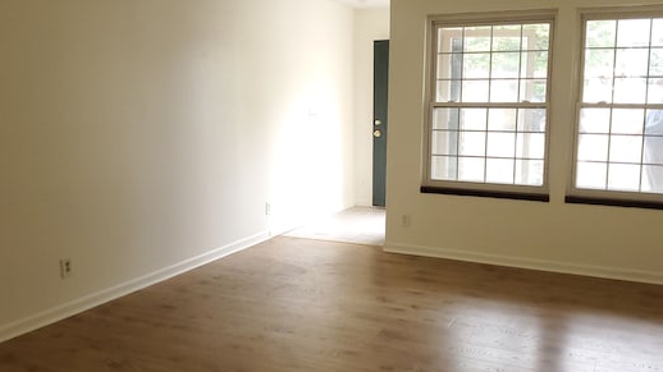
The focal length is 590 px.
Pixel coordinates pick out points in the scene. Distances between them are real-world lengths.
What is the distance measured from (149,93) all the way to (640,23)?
353 cm

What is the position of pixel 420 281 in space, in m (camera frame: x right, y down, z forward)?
(0.64, 0.69, 4.30)

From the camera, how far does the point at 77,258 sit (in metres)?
3.67

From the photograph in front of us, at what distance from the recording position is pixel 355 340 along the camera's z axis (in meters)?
3.26

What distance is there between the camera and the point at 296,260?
488 cm

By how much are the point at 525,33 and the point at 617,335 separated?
93.8 inches

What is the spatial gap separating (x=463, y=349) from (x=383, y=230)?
2812mm

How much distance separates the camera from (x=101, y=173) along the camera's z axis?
380 centimetres

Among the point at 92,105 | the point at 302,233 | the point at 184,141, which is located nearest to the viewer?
the point at 92,105

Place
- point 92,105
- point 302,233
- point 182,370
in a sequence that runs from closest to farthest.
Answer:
point 182,370, point 92,105, point 302,233

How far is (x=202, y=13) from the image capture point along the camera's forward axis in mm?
4551

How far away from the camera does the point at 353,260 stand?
16.0ft

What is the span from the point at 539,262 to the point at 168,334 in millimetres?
2823

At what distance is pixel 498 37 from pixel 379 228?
2.29m

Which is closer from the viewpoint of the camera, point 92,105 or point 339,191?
point 92,105

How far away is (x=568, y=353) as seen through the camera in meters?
3.08

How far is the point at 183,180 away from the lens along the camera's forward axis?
4519 millimetres

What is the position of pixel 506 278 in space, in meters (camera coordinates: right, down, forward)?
(1.30, 0.69, 4.39)

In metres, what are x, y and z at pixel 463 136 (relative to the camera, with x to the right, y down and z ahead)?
(1.10, -0.41, 4.89)

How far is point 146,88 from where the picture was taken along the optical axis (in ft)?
13.4

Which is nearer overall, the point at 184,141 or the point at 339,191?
the point at 184,141

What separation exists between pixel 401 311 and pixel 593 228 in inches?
68.8

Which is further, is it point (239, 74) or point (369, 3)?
point (369, 3)
